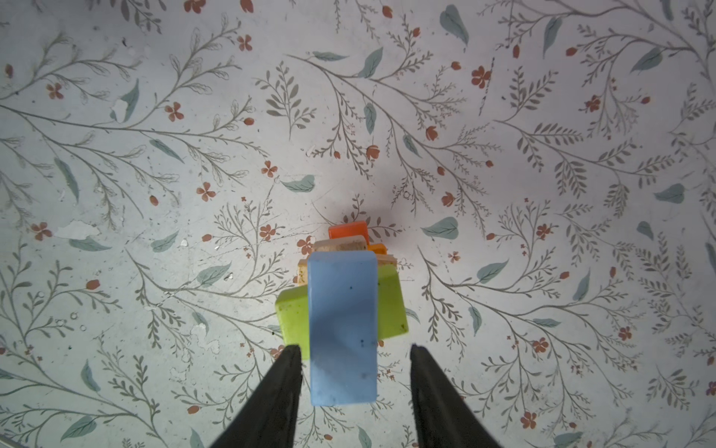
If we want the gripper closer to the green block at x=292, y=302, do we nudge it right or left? Left
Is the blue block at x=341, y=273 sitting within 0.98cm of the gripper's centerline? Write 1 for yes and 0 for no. 0
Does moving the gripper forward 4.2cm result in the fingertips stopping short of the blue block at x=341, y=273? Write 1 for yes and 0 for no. 0
